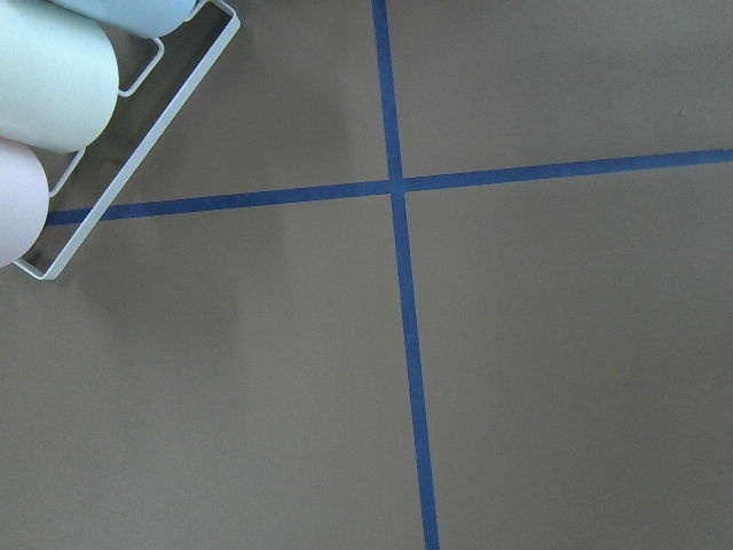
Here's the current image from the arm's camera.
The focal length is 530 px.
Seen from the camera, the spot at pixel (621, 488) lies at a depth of 14.5 in.
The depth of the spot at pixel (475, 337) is 14.6 in.
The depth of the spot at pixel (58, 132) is 10.9 in.
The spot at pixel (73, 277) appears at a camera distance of 14.5 in.
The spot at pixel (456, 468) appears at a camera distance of 14.5 in.
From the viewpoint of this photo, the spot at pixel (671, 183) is 14.7 in away.
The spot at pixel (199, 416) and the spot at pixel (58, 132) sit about 7.8 in from each other.
